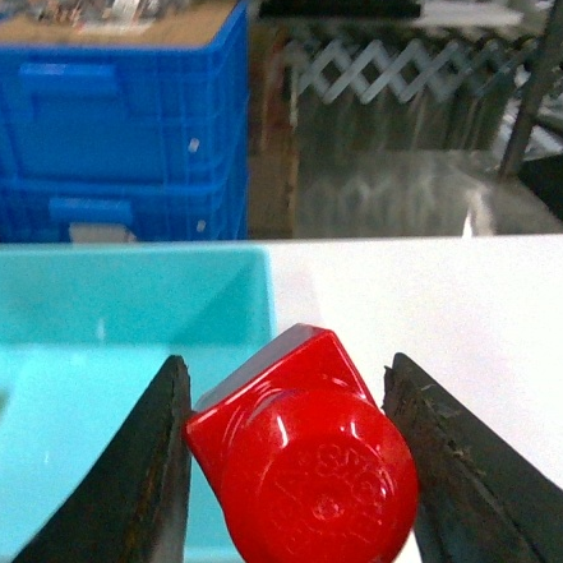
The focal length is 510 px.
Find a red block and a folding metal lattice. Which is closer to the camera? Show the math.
Red block: pixel (301, 442), depth ≈ 6.9 cm
Folding metal lattice: pixel (386, 73), depth ≈ 141.9 cm
Comparison: 6.9 < 141.9
Answer: red block
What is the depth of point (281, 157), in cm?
103.4
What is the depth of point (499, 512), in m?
0.064
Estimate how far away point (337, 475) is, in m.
0.069
